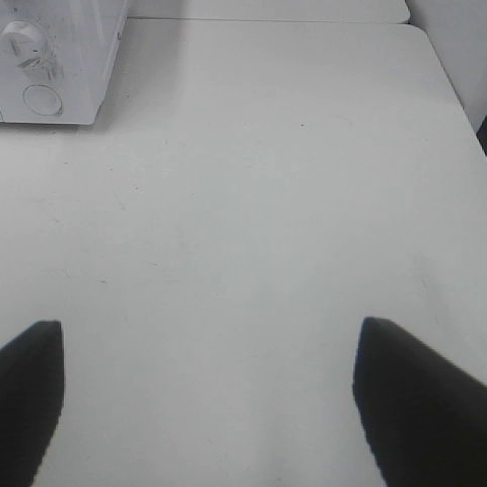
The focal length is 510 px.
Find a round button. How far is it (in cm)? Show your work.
Position in the image: (42, 98)
Endpoints: (24, 100), (61, 100)
Span in pixels = 61 - 24 = 37 px
Physical span ≈ 3.6 cm
Distance from the camera = focal length × physical span / span in pixels = 510 × 3.6 / 37 = 49.6 cm
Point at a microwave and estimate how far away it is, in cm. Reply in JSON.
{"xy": [21, 61], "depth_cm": 44.8}
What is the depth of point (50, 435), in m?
0.107
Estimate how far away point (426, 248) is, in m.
0.443
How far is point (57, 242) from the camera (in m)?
0.442
